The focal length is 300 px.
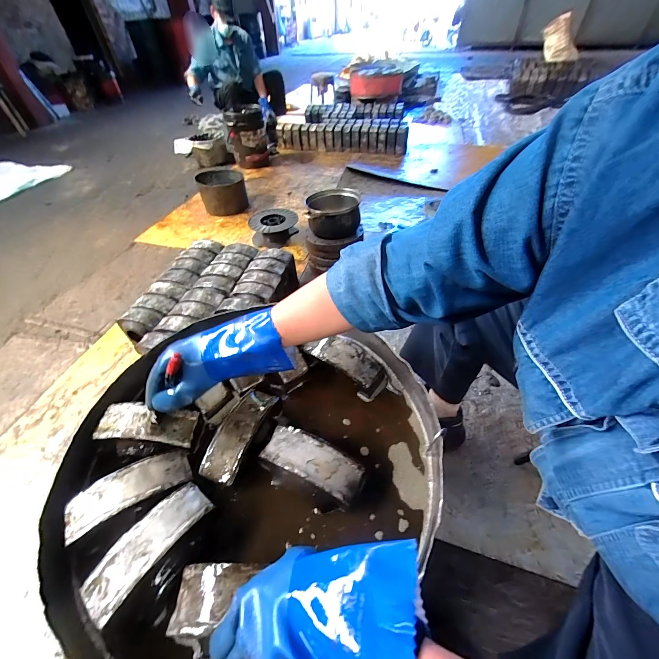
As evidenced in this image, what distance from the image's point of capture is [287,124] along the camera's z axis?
2353mm

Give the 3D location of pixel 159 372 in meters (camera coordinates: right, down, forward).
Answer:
(-0.239, 0.060, 0.423)

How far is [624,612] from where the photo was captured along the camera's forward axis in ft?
1.025

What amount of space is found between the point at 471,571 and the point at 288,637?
0.598m

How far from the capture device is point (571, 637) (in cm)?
30.5

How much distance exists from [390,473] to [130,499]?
1.244 ft

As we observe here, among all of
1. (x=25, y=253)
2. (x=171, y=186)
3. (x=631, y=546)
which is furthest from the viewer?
(x=171, y=186)

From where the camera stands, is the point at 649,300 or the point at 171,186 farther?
the point at 171,186

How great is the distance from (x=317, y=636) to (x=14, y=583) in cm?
92.5

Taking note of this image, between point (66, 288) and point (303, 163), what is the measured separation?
164.7cm

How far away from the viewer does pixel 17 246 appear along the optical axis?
1653 millimetres

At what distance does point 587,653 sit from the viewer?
0.942 ft

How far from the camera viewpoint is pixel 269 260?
1.143m

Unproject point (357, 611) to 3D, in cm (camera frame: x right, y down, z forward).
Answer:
(2.2, 22.6, 24.2)

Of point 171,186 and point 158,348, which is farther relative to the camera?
point 171,186

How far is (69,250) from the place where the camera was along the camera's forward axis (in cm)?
158.0

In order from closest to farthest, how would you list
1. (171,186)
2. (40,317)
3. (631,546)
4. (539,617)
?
(631,546) < (539,617) < (40,317) < (171,186)

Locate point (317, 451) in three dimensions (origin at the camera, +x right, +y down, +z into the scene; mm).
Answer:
(-17, 183, 453)

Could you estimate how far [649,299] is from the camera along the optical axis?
0.516ft

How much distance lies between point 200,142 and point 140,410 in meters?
2.200

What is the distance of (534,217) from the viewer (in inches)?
8.40

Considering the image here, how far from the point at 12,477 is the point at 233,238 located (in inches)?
47.08

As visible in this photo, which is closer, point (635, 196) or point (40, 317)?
point (635, 196)
